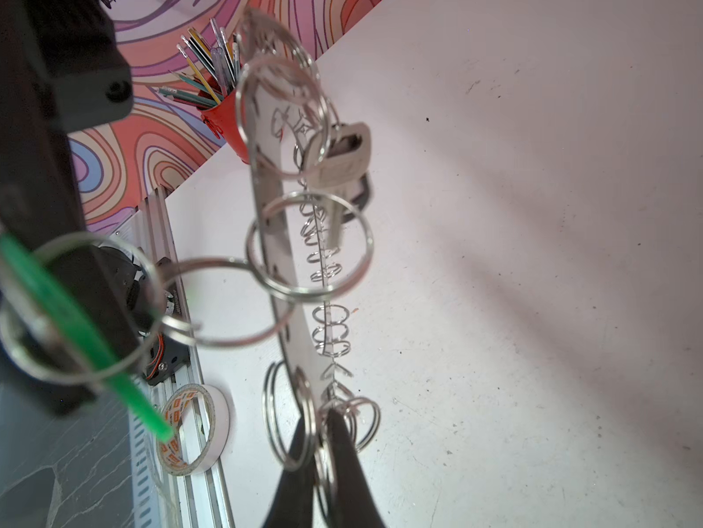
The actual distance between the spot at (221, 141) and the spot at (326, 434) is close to 26 inches.
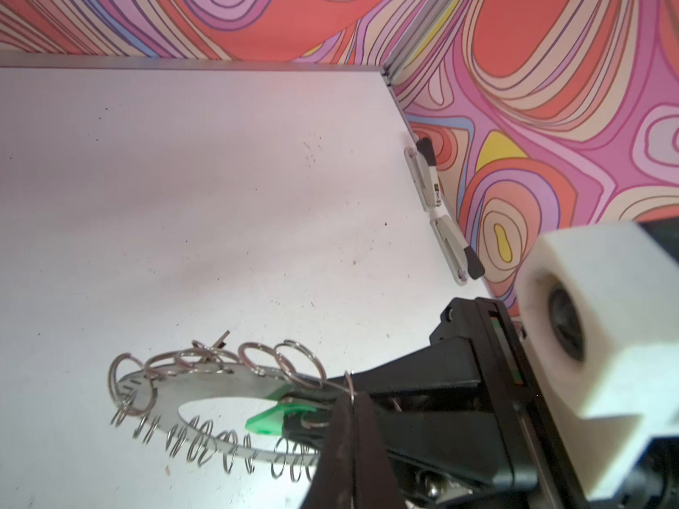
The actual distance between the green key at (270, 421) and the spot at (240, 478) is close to 12 inches.
